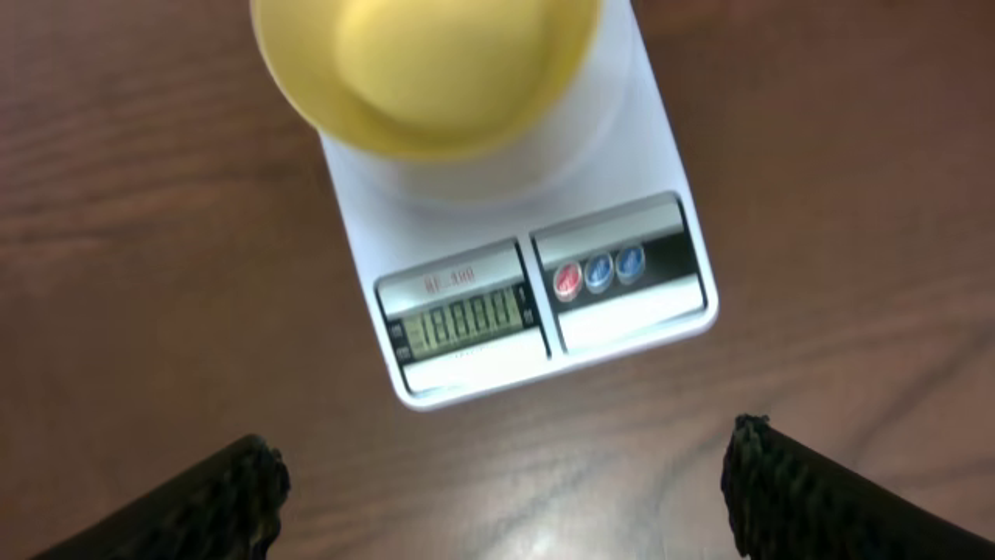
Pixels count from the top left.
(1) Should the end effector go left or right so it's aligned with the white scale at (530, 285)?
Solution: Right
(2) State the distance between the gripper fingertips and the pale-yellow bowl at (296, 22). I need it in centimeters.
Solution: Approximately 17.4 centimeters
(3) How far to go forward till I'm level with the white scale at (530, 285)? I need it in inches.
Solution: Approximately 5.2 inches
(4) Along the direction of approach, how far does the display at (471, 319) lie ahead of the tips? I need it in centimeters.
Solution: Approximately 12.7 centimeters
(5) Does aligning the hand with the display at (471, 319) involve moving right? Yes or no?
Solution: No
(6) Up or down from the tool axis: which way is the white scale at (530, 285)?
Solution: Down
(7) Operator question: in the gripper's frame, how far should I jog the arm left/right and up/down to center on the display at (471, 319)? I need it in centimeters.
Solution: 1.3 centimeters left / 4.4 centimeters down
